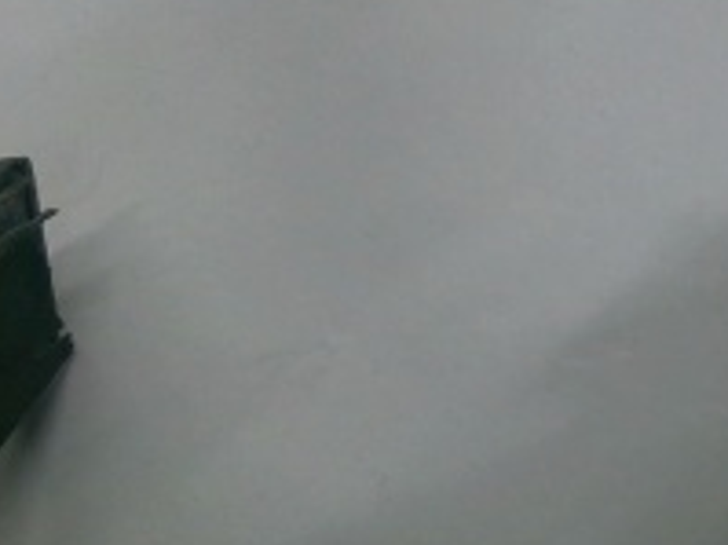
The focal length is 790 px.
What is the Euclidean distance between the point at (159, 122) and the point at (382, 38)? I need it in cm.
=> ~3.3 centimeters.
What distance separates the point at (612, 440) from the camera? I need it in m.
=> ~0.093 meters.
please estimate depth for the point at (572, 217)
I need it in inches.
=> ~4.0 inches.
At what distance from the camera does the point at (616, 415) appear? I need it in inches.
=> ~3.7 inches.
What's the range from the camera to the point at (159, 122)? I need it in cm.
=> ~10.6 centimeters.
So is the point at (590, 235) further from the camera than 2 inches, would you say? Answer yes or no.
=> Yes.
